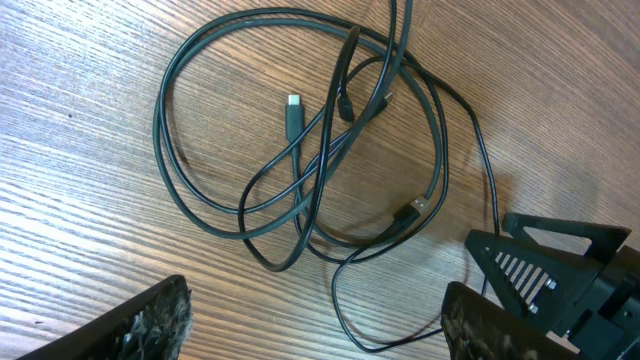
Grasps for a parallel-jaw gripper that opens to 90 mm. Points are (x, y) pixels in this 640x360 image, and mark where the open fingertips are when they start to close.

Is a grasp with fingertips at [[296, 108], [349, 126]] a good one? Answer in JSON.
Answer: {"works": true}

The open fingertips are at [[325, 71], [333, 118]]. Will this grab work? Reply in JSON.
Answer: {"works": false, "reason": "too_narrow"}

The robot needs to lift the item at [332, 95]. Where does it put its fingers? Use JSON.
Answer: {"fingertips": [[311, 83], [352, 97]]}

